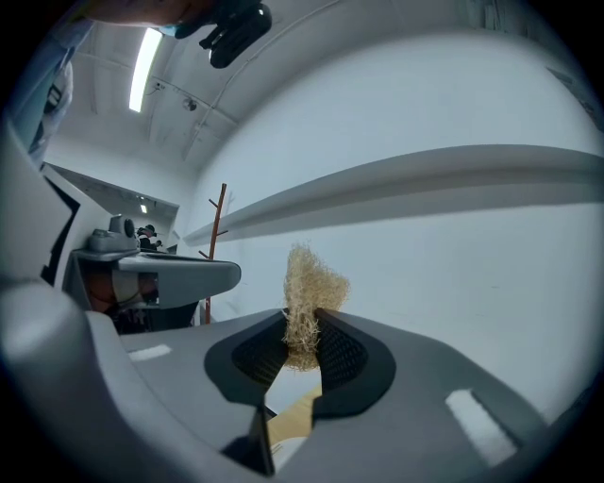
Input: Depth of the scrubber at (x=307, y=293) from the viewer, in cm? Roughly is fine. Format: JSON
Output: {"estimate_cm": 10}
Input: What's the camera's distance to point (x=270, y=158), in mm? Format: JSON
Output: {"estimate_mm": 737}
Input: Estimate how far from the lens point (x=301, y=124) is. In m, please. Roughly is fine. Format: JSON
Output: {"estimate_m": 0.64}
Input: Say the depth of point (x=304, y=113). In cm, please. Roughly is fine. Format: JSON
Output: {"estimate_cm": 65}
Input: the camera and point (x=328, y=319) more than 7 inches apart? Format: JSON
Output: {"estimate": false}
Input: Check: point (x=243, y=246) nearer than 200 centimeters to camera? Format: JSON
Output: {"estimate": true}
